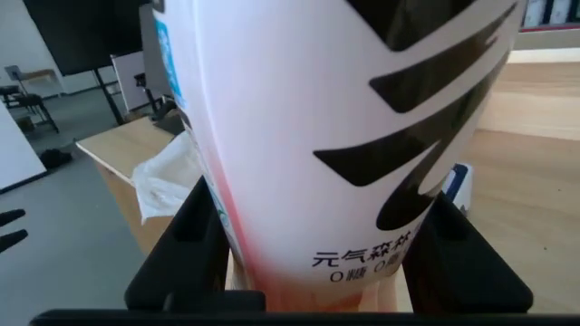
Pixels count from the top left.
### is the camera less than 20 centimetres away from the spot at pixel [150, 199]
No.

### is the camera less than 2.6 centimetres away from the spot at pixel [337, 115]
No.

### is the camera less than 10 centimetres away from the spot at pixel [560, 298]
No.

